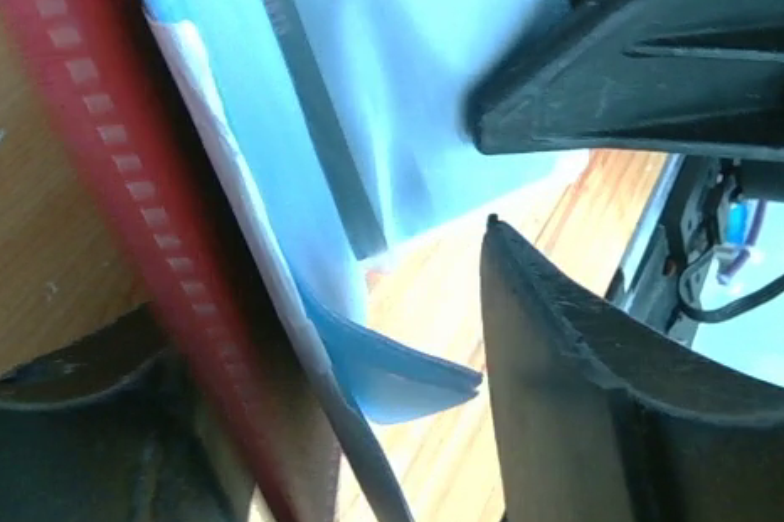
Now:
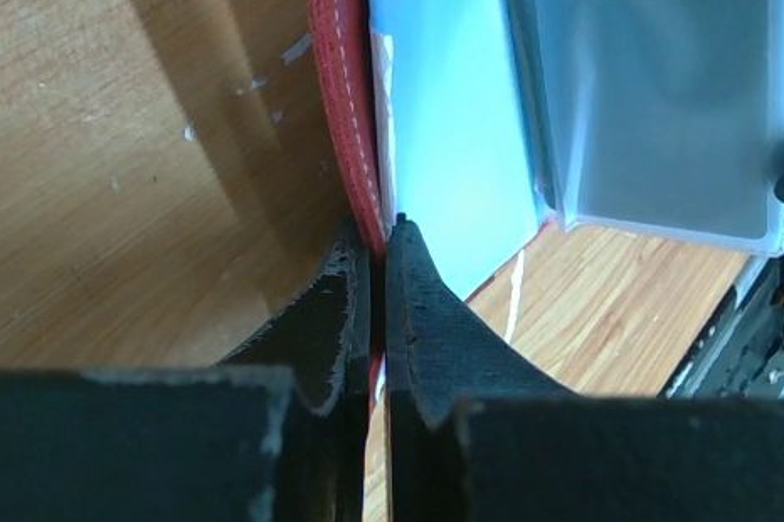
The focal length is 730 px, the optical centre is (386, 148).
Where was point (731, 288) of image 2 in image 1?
[617, 272]
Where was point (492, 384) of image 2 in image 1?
on the gripper
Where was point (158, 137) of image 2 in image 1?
out of view
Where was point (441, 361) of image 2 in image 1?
on the gripper
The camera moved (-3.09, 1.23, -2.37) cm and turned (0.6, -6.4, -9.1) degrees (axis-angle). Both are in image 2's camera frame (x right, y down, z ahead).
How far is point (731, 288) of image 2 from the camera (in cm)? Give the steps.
Same point in image 1: (617, 272)
Lens distortion: small
Without the rotation = (617, 272) rotated by (-0.6, 6.4, 9.1) degrees = (686, 328)
Shift in x = 686 - 731 = -45 px
Pixels from centre = 686 - 386 = 300 px
Depth = (focal length × move right - pixels from centre × move ahead) / shift = (730 × (-3.09) - 300 × (-2.37)) / (-45) = (-2255.7 - (-711)) / (-45) = -1544.7 / (-45) = 34.3 cm
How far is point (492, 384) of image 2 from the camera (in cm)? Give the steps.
Same point in image 1: it moves with the camera, so can't triangulate
Depth by eye ≈ 7.3 cm
